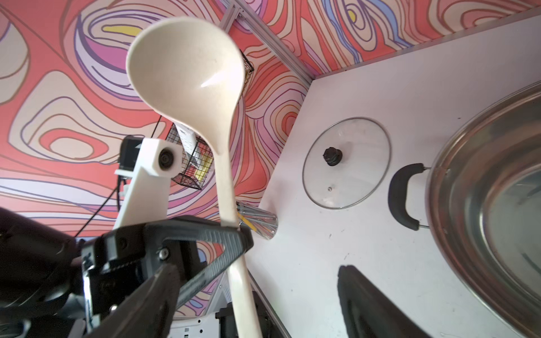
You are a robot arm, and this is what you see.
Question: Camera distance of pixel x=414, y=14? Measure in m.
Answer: 0.438 meters

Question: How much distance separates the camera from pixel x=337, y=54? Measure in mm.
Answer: 643 millimeters

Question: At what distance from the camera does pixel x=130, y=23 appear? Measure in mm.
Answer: 516 millimeters

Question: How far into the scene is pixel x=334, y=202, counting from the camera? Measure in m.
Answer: 0.485 meters

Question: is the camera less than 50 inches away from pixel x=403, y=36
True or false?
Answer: True

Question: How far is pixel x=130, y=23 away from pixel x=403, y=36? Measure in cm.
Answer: 72.7 centimeters

